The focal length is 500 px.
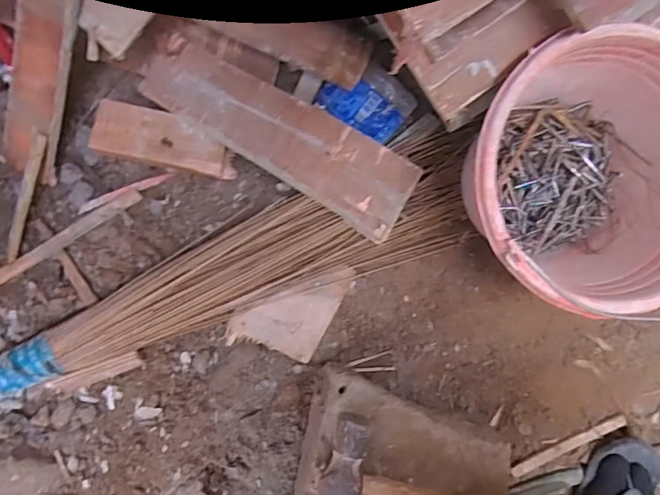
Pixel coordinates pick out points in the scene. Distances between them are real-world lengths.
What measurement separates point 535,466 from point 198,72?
641 millimetres

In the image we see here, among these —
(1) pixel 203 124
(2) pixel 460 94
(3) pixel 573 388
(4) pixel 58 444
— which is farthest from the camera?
(3) pixel 573 388

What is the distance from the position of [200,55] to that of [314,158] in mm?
166

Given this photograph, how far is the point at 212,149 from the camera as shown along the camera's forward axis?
0.539 metres

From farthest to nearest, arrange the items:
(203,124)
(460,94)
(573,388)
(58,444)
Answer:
(573,388) > (58,444) > (203,124) > (460,94)

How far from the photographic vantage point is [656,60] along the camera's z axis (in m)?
0.456

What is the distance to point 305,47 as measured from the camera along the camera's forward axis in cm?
50.8

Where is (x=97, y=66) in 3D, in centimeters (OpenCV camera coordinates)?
(-26.4, -20.5, 56.2)

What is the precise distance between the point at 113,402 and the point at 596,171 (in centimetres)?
60.4

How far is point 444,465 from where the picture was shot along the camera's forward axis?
1.659 feet

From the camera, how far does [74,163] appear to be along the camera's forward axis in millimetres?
551

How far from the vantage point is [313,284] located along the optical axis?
0.574 metres

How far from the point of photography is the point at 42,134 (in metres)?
0.491

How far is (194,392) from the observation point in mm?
575

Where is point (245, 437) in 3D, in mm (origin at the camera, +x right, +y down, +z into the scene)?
(-100, 225, 588)

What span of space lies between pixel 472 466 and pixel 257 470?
25.1 centimetres

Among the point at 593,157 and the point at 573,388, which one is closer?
the point at 593,157

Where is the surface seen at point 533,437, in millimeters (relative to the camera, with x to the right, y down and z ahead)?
(266, 249, 648)

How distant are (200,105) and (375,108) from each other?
0.633ft

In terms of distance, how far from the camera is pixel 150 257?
0.564 meters

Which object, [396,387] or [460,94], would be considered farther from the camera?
[396,387]

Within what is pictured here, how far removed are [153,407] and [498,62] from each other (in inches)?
20.26

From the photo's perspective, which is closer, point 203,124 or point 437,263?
point 203,124
